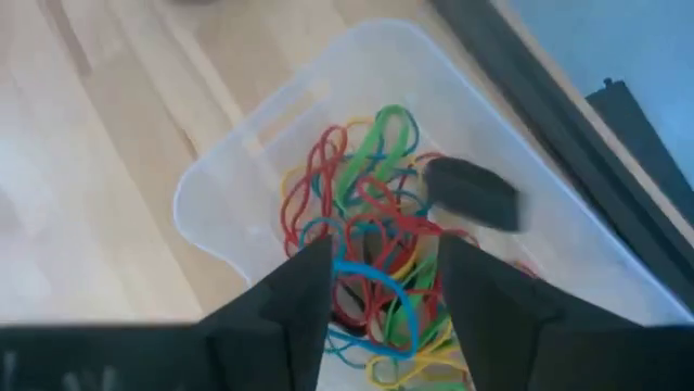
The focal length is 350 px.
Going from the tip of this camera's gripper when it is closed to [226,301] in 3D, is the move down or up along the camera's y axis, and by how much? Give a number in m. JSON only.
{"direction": "down", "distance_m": 0.052}

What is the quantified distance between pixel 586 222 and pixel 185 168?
0.25m

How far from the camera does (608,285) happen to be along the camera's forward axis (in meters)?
0.20

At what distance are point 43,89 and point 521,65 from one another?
340mm

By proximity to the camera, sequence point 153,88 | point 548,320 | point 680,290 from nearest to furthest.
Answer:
point 548,320 < point 680,290 < point 153,88

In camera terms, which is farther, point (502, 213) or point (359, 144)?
point (359, 144)

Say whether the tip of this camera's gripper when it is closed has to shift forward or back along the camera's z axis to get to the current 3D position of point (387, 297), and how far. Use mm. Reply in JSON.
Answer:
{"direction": "forward", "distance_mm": 82}

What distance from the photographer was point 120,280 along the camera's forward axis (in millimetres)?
243

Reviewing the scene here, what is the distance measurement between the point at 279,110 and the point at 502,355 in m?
0.20

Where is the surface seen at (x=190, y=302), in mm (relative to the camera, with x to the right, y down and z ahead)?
(-104, 73, 234)

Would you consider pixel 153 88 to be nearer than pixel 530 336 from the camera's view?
No

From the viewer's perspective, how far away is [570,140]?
0.20 meters

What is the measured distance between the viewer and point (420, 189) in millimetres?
209

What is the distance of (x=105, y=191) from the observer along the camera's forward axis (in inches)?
9.88

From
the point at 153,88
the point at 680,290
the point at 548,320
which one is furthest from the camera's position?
the point at 153,88

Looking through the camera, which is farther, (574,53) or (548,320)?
(574,53)

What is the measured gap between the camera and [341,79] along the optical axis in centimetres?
23.1

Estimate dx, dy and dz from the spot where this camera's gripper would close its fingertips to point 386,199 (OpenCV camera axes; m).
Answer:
(0.013, -0.015, 0.094)

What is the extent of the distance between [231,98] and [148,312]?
0.16m

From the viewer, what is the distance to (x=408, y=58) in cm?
22.5

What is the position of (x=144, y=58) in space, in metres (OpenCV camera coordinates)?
(-0.147, -0.099, 0.256)

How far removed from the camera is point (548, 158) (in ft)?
0.68

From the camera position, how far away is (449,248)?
0.326ft

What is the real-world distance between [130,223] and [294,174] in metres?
0.12

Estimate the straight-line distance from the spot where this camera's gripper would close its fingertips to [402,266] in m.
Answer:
0.08

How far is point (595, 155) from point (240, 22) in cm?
24.3

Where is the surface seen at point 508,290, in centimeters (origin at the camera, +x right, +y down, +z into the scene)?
(3.3, 2.0, 7.2)
